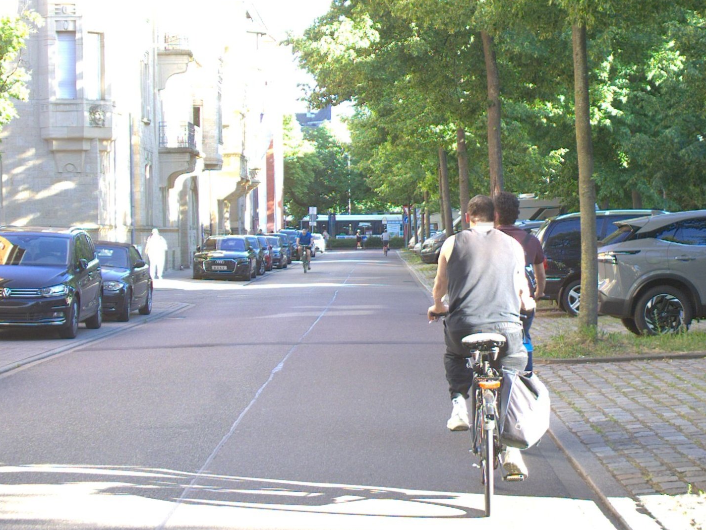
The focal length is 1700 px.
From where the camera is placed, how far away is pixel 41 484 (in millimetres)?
10525

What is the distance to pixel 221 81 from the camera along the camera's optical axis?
71454mm

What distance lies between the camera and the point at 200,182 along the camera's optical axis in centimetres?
7058

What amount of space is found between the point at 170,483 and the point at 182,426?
2.89m

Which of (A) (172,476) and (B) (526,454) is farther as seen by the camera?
(A) (172,476)

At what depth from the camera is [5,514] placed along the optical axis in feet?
31.2

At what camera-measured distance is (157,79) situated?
5843 cm

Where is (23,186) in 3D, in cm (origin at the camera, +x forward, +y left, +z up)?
(5023, 970, 230)

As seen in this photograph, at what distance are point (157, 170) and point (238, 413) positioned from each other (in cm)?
4355

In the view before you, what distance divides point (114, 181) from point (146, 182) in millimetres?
6169

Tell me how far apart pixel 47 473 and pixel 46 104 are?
4038 centimetres

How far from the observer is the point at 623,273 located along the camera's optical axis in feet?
69.2

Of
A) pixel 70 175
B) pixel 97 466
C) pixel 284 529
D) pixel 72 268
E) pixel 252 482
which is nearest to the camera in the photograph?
pixel 284 529

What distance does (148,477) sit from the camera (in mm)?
10637

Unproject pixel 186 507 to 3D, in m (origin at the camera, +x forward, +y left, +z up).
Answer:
(9.46, 0.92, -1.33)

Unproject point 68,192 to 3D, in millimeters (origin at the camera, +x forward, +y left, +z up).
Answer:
(50228, 8376, 2125)

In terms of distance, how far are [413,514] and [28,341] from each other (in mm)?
15722

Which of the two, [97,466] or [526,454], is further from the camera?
[97,466]

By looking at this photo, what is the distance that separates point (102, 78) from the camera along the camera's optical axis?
164 feet

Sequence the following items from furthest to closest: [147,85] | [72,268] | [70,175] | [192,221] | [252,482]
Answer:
[192,221]
[147,85]
[70,175]
[72,268]
[252,482]

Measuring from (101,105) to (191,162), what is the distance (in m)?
11.9

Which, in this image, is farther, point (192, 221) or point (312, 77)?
point (192, 221)

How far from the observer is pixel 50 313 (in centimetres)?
2472
